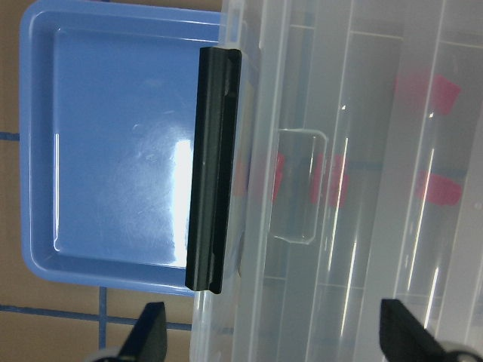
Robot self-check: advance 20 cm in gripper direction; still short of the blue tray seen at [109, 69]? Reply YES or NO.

YES

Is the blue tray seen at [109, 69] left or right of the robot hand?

left

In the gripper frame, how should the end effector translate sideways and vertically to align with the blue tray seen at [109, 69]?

17.2 cm to the left / 16.1 cm up

